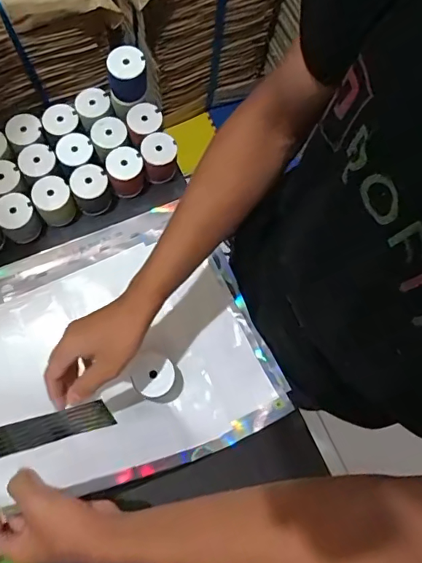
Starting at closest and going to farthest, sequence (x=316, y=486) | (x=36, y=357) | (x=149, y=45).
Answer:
(x=316, y=486)
(x=36, y=357)
(x=149, y=45)

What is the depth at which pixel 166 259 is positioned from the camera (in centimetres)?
47.4

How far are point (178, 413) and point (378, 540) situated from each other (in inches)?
13.51

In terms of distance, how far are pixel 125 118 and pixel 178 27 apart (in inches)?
25.06

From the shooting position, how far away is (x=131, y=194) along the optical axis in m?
0.71

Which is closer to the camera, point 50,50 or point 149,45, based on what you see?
point 50,50

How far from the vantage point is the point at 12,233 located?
2.087ft

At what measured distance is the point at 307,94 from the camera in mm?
415

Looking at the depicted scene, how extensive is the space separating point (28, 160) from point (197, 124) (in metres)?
1.04

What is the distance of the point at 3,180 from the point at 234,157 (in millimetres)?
377

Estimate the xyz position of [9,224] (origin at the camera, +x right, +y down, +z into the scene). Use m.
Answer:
(-0.288, -0.082, 0.617)

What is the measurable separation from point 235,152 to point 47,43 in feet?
2.05

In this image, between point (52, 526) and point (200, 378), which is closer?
point (52, 526)

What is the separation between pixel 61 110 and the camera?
663mm

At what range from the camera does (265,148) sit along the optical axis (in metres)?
0.44

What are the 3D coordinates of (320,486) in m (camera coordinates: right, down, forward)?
(0.084, 0.160, 0.388)

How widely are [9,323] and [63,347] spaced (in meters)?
0.20

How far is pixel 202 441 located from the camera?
62.3cm

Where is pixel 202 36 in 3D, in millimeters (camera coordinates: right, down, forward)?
(-26, -687, 1226)

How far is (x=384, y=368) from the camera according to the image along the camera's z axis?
441 millimetres

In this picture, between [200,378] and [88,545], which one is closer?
[88,545]

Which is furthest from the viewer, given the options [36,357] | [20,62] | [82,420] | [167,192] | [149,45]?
[149,45]

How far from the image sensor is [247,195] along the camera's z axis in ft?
1.52
